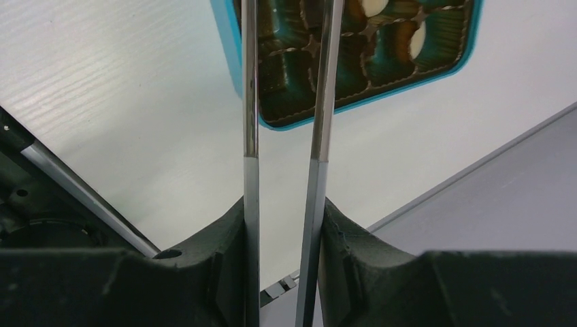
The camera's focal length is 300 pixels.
How much does the wrist need to advance for the fingertips to be even with the brown celled insert? Answer: 0.13 metres in the pointing direction.
My fingers vs the brown celled insert: how far apart, left to right? Answer: Just about 0.08 metres right.
